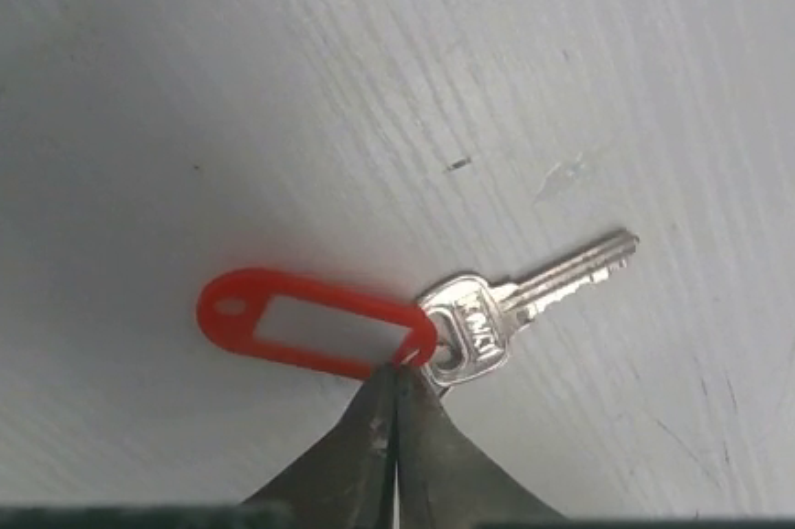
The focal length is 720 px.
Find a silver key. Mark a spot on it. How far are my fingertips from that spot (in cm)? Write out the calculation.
Where the fingertips would meet: at (394, 383), depth ≈ 14.9 cm
Silver key: at (479, 315), depth ≈ 15.1 cm
Ahead = object depth - fingertip depth = 15.1 - 14.9 = 0.2 cm
Right of the fingertips ≈ 1.8 cm
Down from the fingertips ≈ -1.4 cm
Distance = √(ahead² + right² + down²) = √(0.2² + 1.8² + (-1.4)²) = 2.3 cm
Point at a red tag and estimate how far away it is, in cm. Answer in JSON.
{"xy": [229, 308], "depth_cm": 13.5}
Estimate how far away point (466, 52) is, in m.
0.124
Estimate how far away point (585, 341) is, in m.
0.164
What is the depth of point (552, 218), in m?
0.145
